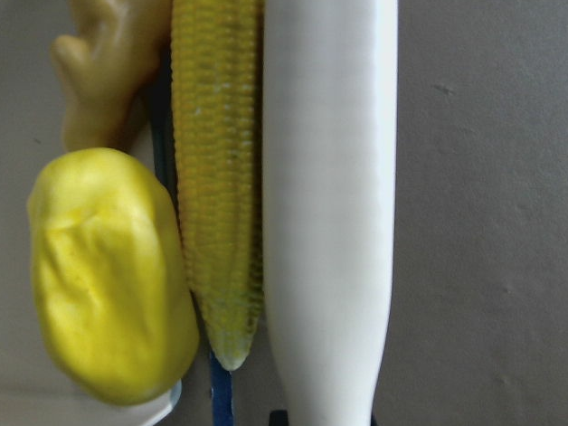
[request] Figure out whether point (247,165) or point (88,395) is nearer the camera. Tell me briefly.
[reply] Point (247,165) is closest.
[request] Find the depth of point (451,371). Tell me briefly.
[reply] Maybe 18.8 cm.
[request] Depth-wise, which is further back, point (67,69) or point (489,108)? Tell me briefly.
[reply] Point (489,108) is farther.
